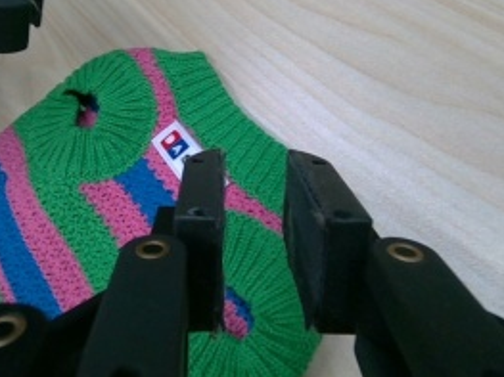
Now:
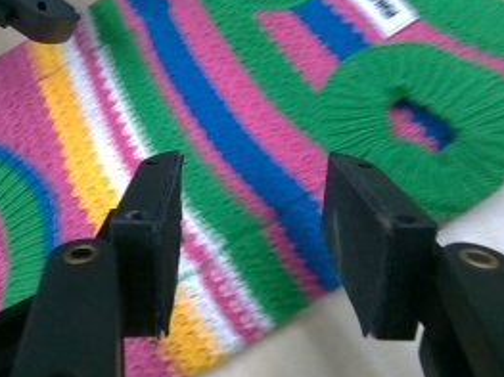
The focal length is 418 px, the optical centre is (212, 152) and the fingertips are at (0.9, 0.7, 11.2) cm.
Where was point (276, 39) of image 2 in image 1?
[100, 212]
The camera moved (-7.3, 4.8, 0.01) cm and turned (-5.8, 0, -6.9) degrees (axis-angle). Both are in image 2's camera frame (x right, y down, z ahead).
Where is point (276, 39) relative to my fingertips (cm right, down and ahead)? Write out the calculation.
Match in image 1: (100, 212)
Lens distortion: small
Without the rotation = (100, 212) rotated by (5.8, 0, 6.9) degrees = (97, 156)
Parallax in x = 97 - 276 = -179 px
Pixels from centre = 97 - 212 = -115 px
Depth = (focal length × move right - pixels from centre × move ahead) / parallax = (418 × (-7.3) - (-115) × 0.01) / (-179) = (-3051.4 - (-1.15)) / (-179) = -3050.25 / (-179) = 17.0 cm
Right of the camera = (x - centre x) × depth / focal length = (276 - 212) × 17.0 / 418 = 2.6 cm
Down from the camera = (y - centre y) × depth / focal length = (39 - 152) × 17.0 / 418 = -4.6 cm
Offset = (right, down, depth) - fingertips = (2.6, -4.6, 17.0) - (0.9, 0.7, 11.2) = (1.7, -5.3, 5.8) cm
Between the fingers? no
